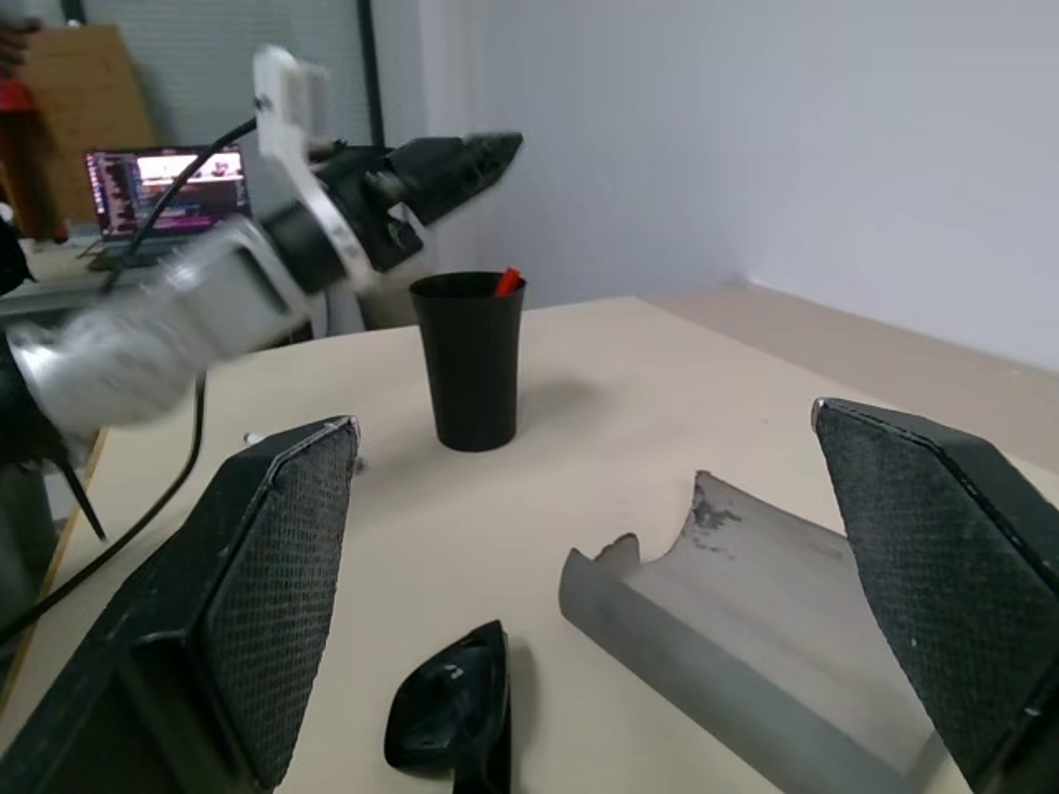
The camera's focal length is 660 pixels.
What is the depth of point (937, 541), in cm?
7.1
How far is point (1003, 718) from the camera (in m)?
0.06
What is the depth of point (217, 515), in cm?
6.6
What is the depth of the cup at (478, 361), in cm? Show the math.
Physical size ~ 6.4 cm
Edges: (426, 361), (517, 361)
Apparent size = 517 - 426 = 91 px
Depth = focal length * physical size / apparent size = 660 * 6.4 / 91 = 46.4 cm
